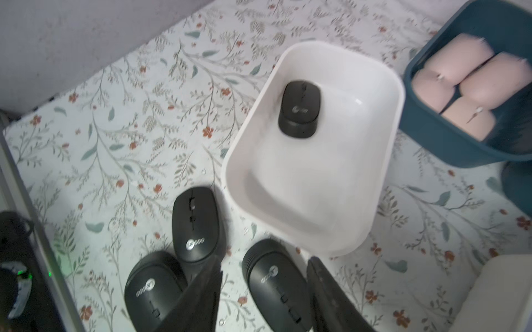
Input: If I poke the white logo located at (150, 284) on its left side, will it slide toward the centre of the photo?
Output: Yes
Input: If someone viewed this photo upside down, would the black mouse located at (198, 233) look higher than the white logo to them?
Output: No
